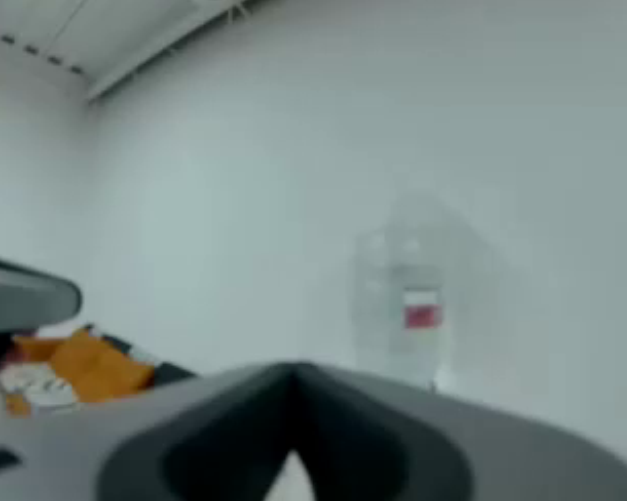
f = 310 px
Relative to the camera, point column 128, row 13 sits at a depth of 175.4 centimeters.
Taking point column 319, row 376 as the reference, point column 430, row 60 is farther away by 91.2 centimeters.
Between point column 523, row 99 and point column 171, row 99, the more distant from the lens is point column 171, row 99.
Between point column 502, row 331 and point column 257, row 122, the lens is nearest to point column 502, row 331.
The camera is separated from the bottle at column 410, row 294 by 74.9 centimeters.
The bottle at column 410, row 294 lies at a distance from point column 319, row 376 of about 69.1 centimeters.
